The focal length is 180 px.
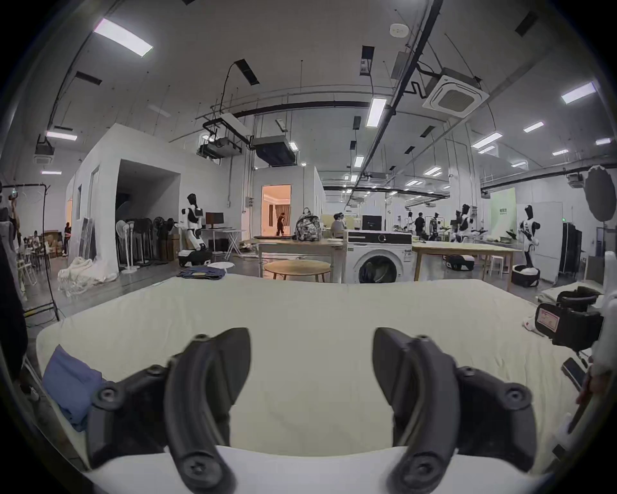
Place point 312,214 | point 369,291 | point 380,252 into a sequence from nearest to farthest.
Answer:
point 369,291 → point 380,252 → point 312,214

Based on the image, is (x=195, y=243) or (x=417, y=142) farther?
(x=417, y=142)

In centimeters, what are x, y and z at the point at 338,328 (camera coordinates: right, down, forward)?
(9.7, 26.1, 55.0)

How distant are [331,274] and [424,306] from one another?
1.194 meters

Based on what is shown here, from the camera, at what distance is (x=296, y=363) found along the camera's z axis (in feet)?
1.258

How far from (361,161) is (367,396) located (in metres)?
7.707

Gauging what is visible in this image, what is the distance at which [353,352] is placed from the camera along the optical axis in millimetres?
422

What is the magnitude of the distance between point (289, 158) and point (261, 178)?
1.429 metres

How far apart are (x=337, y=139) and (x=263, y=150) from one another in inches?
178.62

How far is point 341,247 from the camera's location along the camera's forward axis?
5.376 feet

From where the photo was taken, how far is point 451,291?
2.569ft

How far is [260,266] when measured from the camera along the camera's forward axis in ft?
6.369

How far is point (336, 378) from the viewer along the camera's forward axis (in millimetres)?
334

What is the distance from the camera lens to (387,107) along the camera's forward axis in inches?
123.30

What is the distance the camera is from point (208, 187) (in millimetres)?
5194

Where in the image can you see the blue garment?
(70, 381)

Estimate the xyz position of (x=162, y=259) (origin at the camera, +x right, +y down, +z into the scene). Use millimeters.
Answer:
(-3700, 305, 3661)

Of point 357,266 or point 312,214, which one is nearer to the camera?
point 357,266
